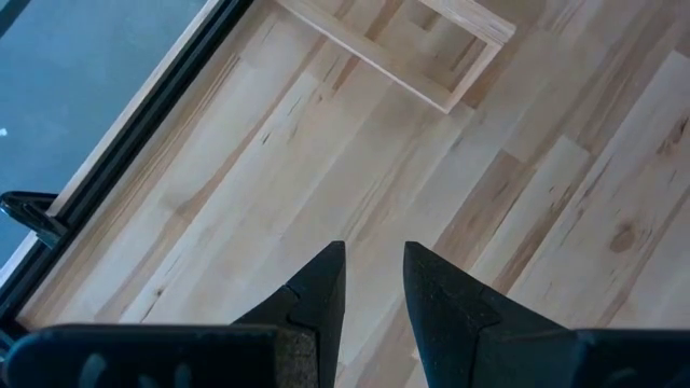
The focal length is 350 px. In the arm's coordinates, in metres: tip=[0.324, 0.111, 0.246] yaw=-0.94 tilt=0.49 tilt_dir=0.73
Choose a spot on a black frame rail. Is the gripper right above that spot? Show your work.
Black frame rail: pixel (23, 283)
Going straight down, the gripper lands at: (372, 250)
Gap right in the image ≈ -0.366 m
Gap up in the image ≈ -0.035 m
Image right, in the arm's axes = (cos(yaw), sin(yaw)) = (cos(-0.94), sin(-0.94)) = (0.590, -0.808)
Image up, in the arm's axes = (-sin(yaw), cos(yaw)) = (0.808, 0.590)
Move = gap right × image right + gap up × image up = -0.366 × (0.590, -0.808) + (-0.035) × (0.808, 0.590) = (-0.244, 0.275) m
Goal = tip + move = (0.324, 0.111) + (-0.244, 0.275) = (0.080, 0.386) m
Distance to move = √((-0.244)² + 0.275²) = 0.368 m
Lined up (within 0.02 m)? 0.368 ≥ 0.02, so no
